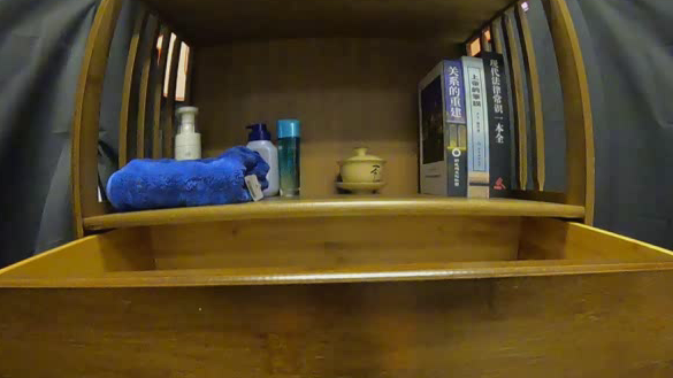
Estimate the true distance between the small lidded pot located at [361, 170] and the folded blue towel located at [178, 180]. (in inches)
=> roughly 12.7 inches
What is the distance between the countertop located at [400, 207] and the white pump bottle located at [188, 132], measured point to point, in inches?
=> roughly 17.2 inches
What's the camera's distance to the white pump bottle located at [188, 132], in inches?
=> roughly 24.3 inches
how about the wooden drawer located at [343, 341], is it farther than 10 inches from the camera
=> no
